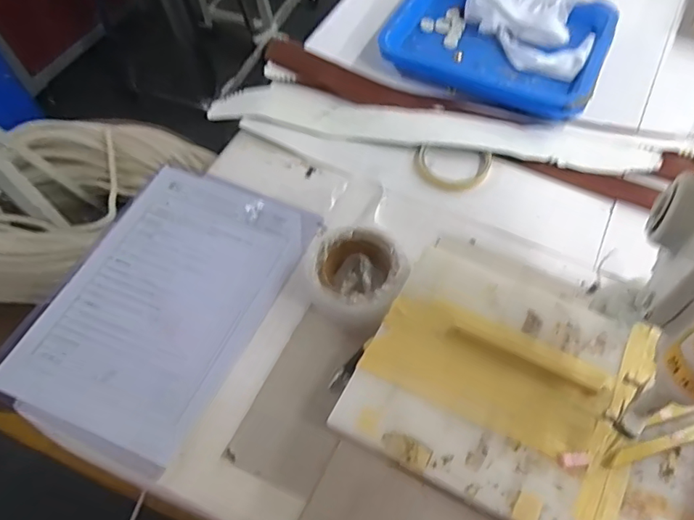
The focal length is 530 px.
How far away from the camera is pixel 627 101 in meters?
0.66

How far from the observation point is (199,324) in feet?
1.80

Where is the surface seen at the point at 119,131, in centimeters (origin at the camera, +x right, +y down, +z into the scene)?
(-38.3, -21.7, 94.3)

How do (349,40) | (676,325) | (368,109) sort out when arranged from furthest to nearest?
(349,40), (368,109), (676,325)

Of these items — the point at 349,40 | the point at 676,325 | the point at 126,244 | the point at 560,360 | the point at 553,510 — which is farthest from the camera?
the point at 349,40

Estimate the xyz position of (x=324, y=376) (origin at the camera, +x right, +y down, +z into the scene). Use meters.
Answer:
(-0.021, 0.113, 0.510)

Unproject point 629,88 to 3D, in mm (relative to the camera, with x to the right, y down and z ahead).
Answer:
(376, -227, 675)

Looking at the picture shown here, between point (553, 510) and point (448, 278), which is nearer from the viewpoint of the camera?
point (553, 510)

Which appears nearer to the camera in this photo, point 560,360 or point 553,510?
point 553,510

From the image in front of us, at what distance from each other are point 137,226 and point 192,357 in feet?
0.57

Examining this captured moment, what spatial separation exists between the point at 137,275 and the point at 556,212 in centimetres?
46.9

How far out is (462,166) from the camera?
63.0 cm

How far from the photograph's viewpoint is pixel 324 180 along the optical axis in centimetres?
64.1

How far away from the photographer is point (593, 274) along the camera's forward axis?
552mm

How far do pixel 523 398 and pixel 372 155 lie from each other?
0.34 meters

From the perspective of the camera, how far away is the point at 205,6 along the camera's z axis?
1720 millimetres

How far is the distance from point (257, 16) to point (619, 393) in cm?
155.7

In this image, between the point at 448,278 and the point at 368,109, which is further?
the point at 368,109

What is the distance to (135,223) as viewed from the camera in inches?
23.93

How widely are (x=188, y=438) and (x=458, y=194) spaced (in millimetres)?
387

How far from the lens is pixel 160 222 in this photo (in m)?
0.61

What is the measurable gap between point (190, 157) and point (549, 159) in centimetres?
58.7

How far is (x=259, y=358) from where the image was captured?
0.53 meters
